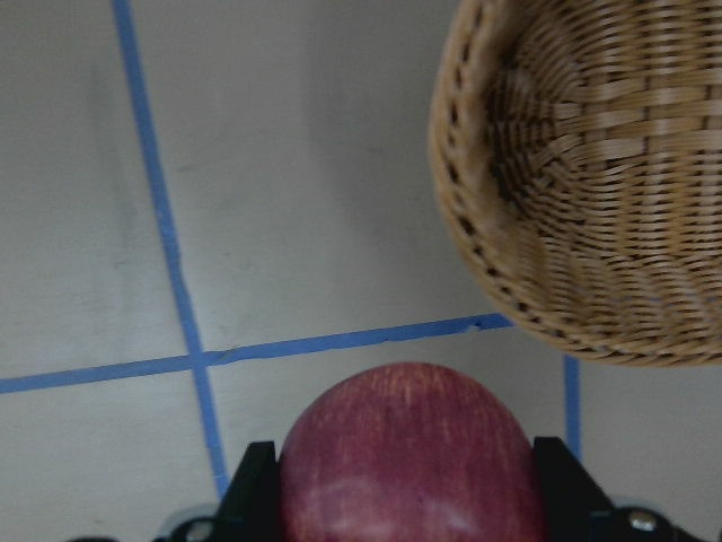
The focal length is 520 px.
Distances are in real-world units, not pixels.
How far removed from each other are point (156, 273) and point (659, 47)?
1.027 feet

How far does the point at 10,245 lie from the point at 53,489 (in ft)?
0.56

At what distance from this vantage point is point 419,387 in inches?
6.09

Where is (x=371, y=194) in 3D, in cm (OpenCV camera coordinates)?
(0.5, -4.5, 31.0)

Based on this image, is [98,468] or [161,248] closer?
[161,248]

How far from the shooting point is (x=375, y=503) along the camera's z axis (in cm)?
12.9

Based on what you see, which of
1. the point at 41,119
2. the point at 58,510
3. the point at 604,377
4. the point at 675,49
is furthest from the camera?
the point at 58,510

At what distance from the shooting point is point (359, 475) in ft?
0.44

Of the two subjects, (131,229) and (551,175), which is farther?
(131,229)

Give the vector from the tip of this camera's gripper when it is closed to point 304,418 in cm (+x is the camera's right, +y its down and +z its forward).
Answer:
(-3.0, -1.2, 0.1)

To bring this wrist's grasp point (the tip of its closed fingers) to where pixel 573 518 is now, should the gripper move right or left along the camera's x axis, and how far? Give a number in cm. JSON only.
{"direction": "right", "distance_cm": 3.6}

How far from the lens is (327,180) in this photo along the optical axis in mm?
308

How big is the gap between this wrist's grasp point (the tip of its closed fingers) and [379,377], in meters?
0.03

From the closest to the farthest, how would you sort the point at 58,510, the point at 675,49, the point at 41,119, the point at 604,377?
the point at 675,49 → the point at 41,119 → the point at 604,377 → the point at 58,510

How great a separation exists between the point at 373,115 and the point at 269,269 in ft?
0.36

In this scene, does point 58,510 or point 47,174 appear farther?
point 58,510

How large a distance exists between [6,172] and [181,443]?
0.20m

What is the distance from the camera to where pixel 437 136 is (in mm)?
235

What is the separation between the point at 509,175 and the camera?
0.974ft

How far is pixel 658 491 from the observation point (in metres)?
0.36

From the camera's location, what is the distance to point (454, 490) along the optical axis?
129 mm

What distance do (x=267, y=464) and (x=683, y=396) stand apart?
310mm

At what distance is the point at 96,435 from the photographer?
35.0 centimetres

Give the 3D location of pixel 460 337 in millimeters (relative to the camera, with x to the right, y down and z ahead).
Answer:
(62, 42, 331)

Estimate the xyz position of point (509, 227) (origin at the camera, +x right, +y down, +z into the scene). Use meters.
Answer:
(0.081, -0.024, 0.292)

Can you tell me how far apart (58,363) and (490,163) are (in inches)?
11.68

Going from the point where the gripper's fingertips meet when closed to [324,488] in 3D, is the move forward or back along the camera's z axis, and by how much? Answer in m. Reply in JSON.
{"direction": "back", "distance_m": 0.026}
